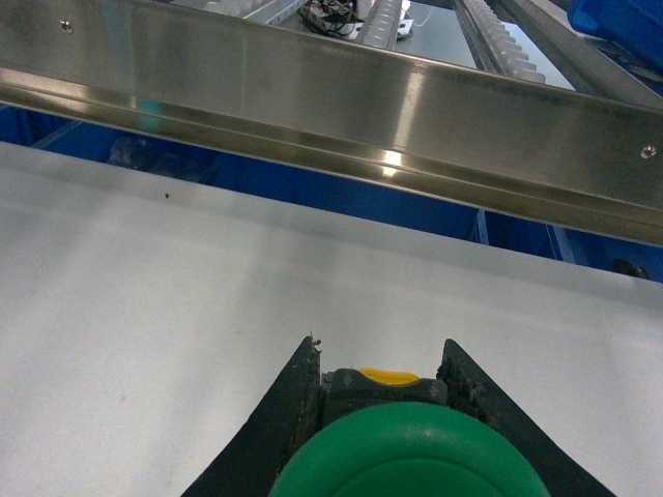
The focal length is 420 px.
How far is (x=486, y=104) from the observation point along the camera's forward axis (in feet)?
0.879

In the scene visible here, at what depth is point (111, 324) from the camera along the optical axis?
1.012ft

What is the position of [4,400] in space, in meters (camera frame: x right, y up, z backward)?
(-0.216, -0.092, -0.265)

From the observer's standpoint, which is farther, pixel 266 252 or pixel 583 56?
pixel 583 56

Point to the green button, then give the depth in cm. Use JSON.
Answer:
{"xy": [409, 456], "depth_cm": 5.9}

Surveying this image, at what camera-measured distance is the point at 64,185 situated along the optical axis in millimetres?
393

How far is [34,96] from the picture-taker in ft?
1.086

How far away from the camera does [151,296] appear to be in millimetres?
329

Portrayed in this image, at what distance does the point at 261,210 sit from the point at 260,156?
94 millimetres

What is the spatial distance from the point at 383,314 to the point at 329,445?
0.951 ft

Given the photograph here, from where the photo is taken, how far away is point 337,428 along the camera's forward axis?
63mm

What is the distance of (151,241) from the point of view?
36.3 centimetres

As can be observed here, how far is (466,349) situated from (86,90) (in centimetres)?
36.4

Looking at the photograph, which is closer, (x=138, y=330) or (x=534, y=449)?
(x=534, y=449)

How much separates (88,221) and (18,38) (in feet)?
0.474

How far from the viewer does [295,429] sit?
0.070m

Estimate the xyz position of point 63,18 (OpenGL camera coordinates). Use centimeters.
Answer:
(-19.0, 16.6, -28.3)

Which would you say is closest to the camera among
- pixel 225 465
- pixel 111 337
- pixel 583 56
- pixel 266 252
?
pixel 225 465
